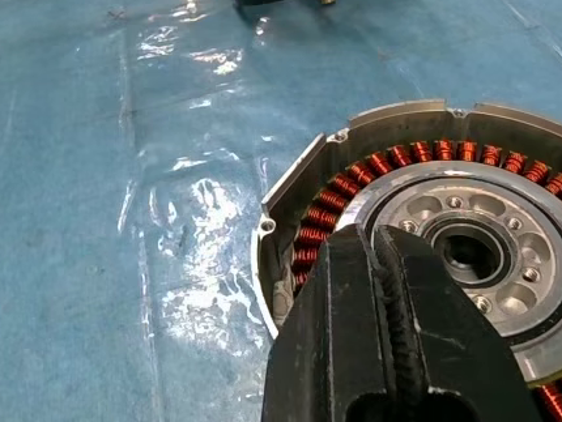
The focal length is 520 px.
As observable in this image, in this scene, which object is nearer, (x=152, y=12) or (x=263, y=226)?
(x=263, y=226)

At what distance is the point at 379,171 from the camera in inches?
5.42

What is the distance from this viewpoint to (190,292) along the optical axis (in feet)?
0.479

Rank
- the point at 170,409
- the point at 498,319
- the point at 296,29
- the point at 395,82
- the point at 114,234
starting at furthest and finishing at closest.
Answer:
the point at 296,29 → the point at 395,82 → the point at 114,234 → the point at 170,409 → the point at 498,319

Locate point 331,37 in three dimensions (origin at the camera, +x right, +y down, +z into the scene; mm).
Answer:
(22, -76, 224)

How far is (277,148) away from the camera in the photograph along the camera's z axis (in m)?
0.181

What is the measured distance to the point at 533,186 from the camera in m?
0.126

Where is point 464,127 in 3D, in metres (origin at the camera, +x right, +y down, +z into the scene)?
(0.052, -0.023, 0.143)

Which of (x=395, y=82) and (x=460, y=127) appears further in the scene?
(x=395, y=82)

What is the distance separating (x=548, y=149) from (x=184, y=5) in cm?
18.5

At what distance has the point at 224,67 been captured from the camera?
0.215 m

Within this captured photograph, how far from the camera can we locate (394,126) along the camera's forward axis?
14.4 centimetres

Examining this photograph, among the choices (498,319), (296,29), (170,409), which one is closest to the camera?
(498,319)

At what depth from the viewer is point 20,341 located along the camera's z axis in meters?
0.140

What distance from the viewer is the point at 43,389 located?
0.430 feet

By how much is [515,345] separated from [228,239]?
8.6 centimetres

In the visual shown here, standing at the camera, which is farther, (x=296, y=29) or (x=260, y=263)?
(x=296, y=29)

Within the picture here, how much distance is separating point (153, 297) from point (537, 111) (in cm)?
14.7

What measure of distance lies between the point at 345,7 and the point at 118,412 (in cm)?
19.6

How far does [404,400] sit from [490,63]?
18.1 cm

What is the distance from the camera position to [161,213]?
16.5cm

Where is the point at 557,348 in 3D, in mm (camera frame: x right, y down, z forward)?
(55, 27, 100)

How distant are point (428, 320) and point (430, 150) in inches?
3.38
